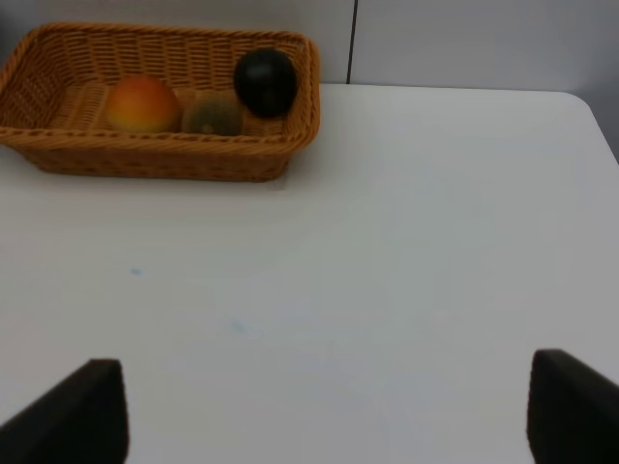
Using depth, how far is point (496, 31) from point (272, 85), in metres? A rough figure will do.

0.23 metres

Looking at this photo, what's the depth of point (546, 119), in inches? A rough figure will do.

23 inches

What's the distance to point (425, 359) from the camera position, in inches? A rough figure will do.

16 inches

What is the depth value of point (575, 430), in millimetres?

106 millimetres

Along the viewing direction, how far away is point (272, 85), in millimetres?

501 millimetres

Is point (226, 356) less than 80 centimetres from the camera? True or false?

True

